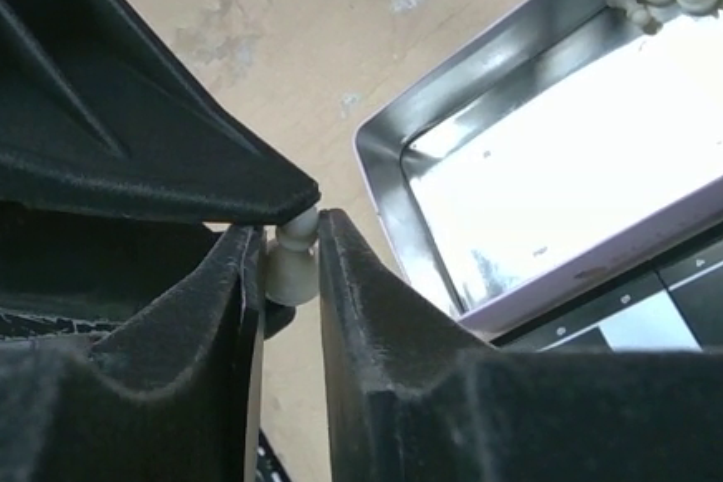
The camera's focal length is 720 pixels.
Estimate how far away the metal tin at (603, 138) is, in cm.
31.7
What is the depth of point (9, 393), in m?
0.03
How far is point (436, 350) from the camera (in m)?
0.08
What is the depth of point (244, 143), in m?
0.14
